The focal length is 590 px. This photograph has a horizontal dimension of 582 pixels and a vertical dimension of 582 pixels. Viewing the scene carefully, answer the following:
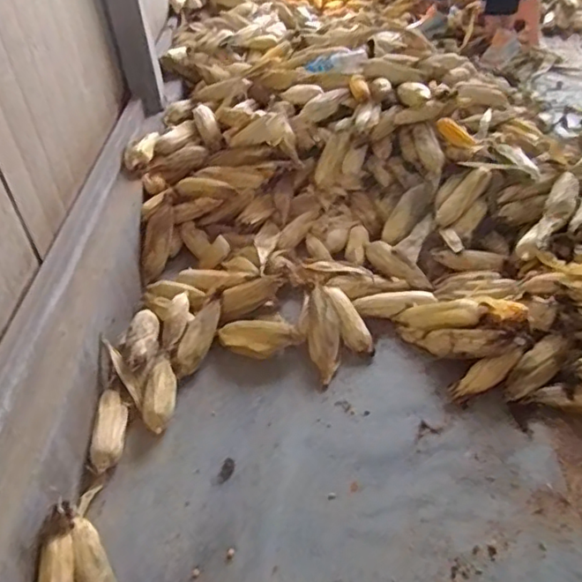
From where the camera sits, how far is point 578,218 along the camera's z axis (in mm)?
1398

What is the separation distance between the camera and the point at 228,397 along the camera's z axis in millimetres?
1255

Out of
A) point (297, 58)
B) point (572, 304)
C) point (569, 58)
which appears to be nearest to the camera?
point (572, 304)

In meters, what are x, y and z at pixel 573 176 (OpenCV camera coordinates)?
(0.705, -0.285, 1.470)

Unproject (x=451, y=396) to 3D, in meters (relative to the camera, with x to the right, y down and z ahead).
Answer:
(0.329, 0.215, 1.202)

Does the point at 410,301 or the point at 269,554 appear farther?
the point at 410,301

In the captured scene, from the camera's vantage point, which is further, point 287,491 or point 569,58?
point 569,58

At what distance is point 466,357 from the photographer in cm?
122.7

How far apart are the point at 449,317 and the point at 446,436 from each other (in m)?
0.265

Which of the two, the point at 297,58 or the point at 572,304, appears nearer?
the point at 572,304

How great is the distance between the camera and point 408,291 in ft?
4.558

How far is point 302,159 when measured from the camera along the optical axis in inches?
64.83

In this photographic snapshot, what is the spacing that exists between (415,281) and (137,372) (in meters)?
0.684

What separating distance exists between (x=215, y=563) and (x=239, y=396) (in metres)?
0.353

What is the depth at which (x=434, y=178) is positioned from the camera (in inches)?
61.31

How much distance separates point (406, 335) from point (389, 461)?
313mm

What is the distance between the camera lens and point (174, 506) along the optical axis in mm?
1073

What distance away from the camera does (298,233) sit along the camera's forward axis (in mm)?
1589

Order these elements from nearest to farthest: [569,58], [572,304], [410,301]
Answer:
[572,304] < [410,301] < [569,58]

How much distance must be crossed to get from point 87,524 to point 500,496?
72.3 cm

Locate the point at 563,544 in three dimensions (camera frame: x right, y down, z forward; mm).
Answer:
(450, 419, 974)

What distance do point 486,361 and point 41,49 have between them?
3.728 feet

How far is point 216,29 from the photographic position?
2143 mm
